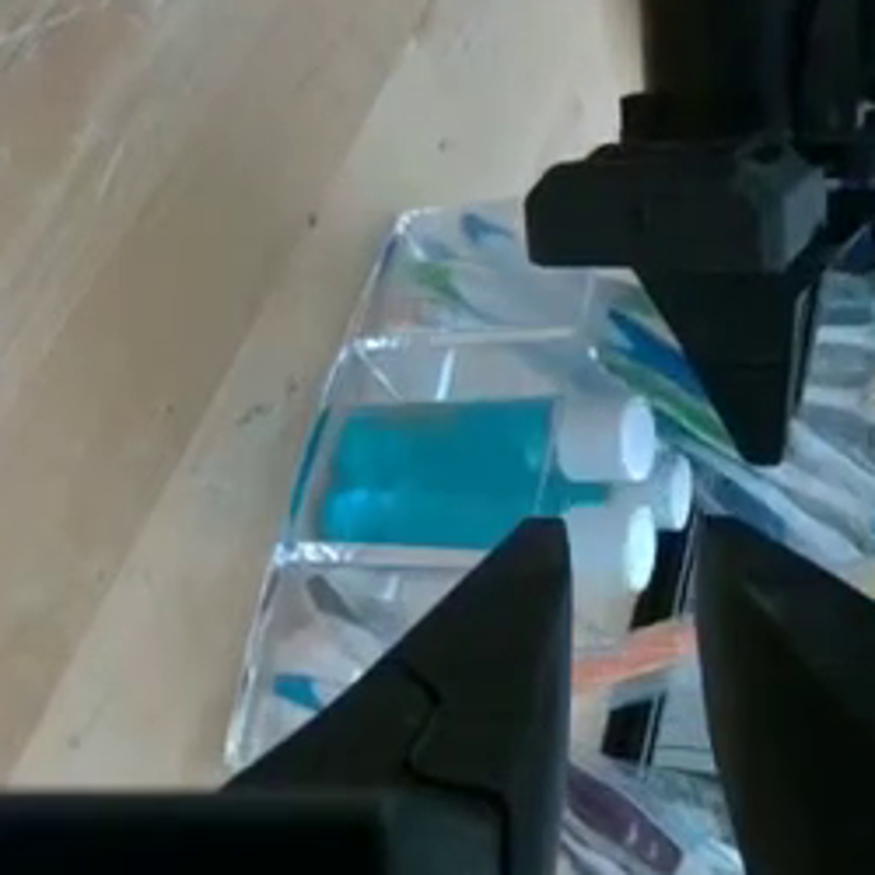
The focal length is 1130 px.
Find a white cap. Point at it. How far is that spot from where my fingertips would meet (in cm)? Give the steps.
Where the fingertips would meet: pixel (629, 556), depth ≈ 10.9 cm
White cap: pixel (603, 425), depth ≈ 29.1 cm
Ahead = object depth - fingertip depth = 29.1 - 10.9 = 18.2 cm
Right of the fingertips ≈ 1.1 cm
Down from the fingertips ≈ -0.3 cm
Total distance = √(ahead² + right² + down²) = √(18.2² + 1.1² + (-0.3)²) = 18.2 cm
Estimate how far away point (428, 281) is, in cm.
36.2
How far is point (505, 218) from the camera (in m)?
0.36
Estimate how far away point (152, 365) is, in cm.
27.4
